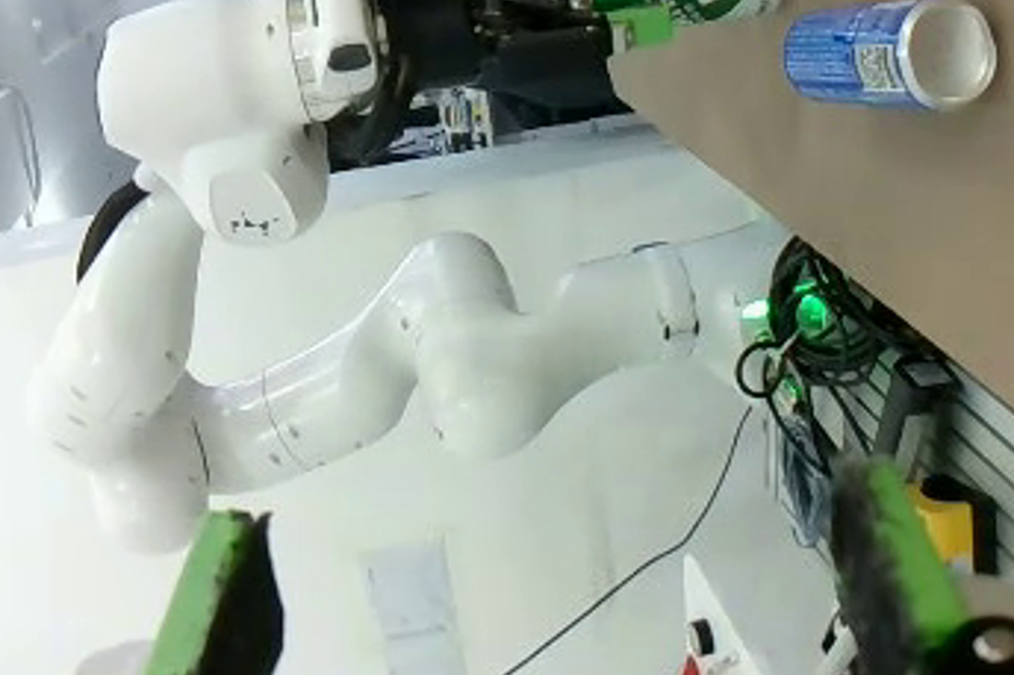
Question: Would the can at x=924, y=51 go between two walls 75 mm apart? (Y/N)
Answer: Y

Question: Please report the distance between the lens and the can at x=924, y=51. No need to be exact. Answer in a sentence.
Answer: The distance between the lens and the can at x=924, y=51 is 464 mm.

